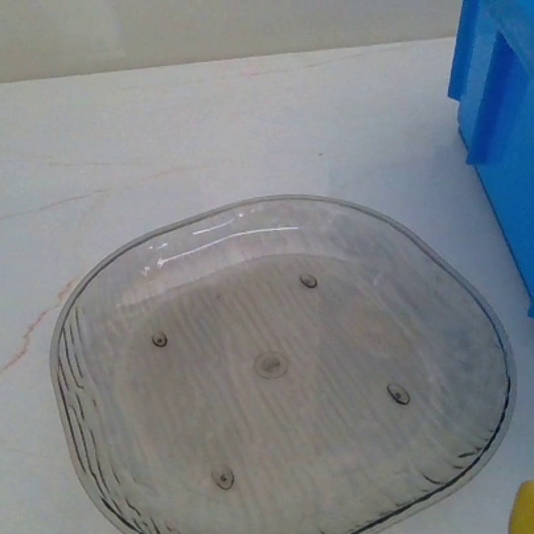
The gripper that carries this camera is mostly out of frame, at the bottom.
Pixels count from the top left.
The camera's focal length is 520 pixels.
**Question:** left or right to line up w/ the grey plate at (279, 377)?
**Answer:** right

**Question:** Forward distance along the gripper's axis, fingertips to the grey plate at (279, 377) (millimeters)? Leave out the unit.
**Answer:** 91

